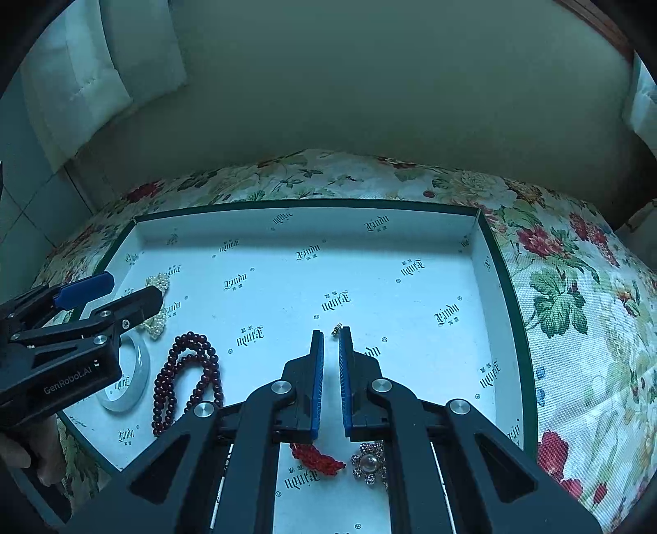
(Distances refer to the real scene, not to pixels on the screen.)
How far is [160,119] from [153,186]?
0.132m

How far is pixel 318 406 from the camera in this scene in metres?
0.075

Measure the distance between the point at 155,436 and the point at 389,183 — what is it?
11.93 inches

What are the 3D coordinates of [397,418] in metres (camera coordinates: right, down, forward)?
(0.018, 0.040, 0.060)

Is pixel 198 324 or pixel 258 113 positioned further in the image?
pixel 258 113

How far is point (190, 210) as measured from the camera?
195 millimetres

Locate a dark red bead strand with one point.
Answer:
[187,380]

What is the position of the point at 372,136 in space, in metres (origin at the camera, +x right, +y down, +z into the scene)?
(0.063, -0.212, 0.342)

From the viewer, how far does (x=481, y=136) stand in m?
0.301

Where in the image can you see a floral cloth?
[567, 296]

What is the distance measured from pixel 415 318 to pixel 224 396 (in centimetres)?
12.4

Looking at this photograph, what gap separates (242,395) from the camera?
127 mm

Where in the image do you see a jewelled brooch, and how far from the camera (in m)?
(370, 464), 0.092 m

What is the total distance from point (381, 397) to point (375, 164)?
275 millimetres

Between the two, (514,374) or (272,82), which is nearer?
(514,374)

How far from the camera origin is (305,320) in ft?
0.506

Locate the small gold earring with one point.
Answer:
(337, 329)

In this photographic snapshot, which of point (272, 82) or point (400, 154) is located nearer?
point (272, 82)

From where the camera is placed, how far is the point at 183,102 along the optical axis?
0.986 ft

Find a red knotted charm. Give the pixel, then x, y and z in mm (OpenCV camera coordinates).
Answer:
(318, 458), at (-6, 85, 94)

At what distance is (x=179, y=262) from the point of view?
20.0 centimetres

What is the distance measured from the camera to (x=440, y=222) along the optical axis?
0.550ft
